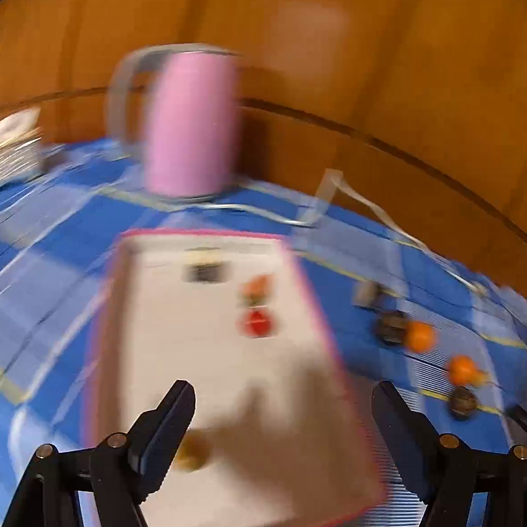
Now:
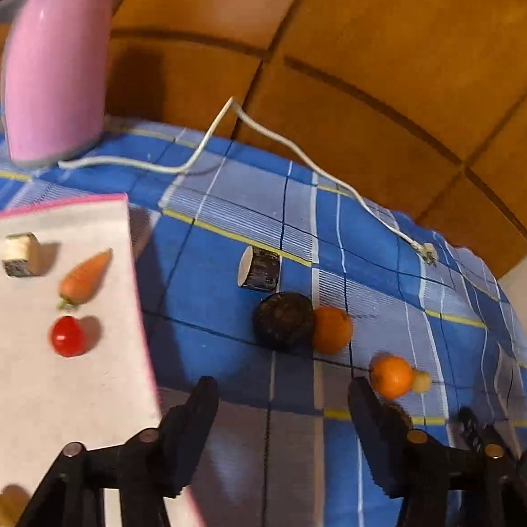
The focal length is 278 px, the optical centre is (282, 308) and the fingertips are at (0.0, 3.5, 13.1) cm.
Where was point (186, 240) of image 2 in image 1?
[311, 272]
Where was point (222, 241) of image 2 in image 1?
[337, 276]
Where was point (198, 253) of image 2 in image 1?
[322, 281]
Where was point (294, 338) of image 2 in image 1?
[397, 342]
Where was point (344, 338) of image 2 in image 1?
[428, 344]
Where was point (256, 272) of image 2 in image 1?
[374, 297]
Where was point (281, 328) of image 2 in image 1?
[388, 335]
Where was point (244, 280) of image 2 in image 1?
[358, 302]
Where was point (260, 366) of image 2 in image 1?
[374, 357]
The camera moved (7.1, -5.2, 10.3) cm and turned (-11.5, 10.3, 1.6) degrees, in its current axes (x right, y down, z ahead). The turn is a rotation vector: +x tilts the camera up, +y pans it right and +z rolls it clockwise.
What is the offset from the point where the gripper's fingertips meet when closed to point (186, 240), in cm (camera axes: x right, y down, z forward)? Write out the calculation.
In image 1: (311, 272)
Lens distortion: too large to triangulate
Depth by eye ≈ 23.9 cm
Right of the camera ≈ -8.9 cm
Down from the camera ≈ -6.3 cm
From the fingertips = (right, down, depth) - fingertips = (-8.9, -6.3, 23.9) - (0.0, 3.5, 13.1) = (-8.9, -9.8, 10.8) cm
Would closing now pinch that exact spot? no
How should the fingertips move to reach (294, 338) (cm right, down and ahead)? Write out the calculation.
In image 1: (397, 342)
Lens distortion: small
Without the rotation = (397, 342) rotated by (11.5, -10.3, -1.6) degrees = (342, 283)
Shift in y = 283 - 338 = -55 px
Pixels from centre = 283 - 308 = -25 px
Depth = (focal length × move down - pixels from centre × move ahead) / shift = (278 × (-5.2) - (-25) × 10.3) / (-55) = (-1445.6 - (-257.5)) / (-55) = -1188.1 / (-55) = 21.6 cm
Right of the camera = (x - centre x) × depth / focal length = (294 - 282) × 21.6 / 278 = 0.9 cm
Down from the camera = (y - centre y) × depth / focal length = (338 - 308) × 21.6 / 278 = 2.3 cm
From the fingertips = (right, down, depth) - fingertips = (0.9, 2.3, 21.6) - (0.0, 3.5, 13.1) = (0.9, -1.2, 8.5) cm
Would closing now pinch that exact spot? no
